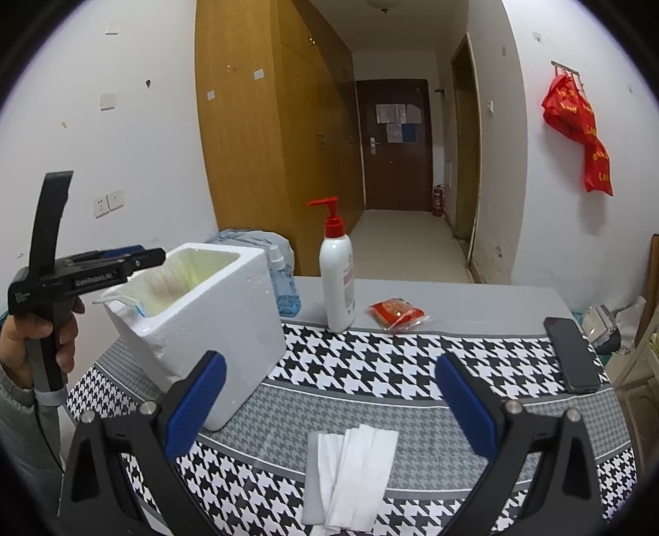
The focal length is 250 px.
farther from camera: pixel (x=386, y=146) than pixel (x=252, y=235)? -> Yes
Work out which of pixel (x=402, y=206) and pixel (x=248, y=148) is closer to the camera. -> Pixel (x=248, y=148) sits closer.
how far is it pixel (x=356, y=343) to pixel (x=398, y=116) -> I'd say 12.0 feet.
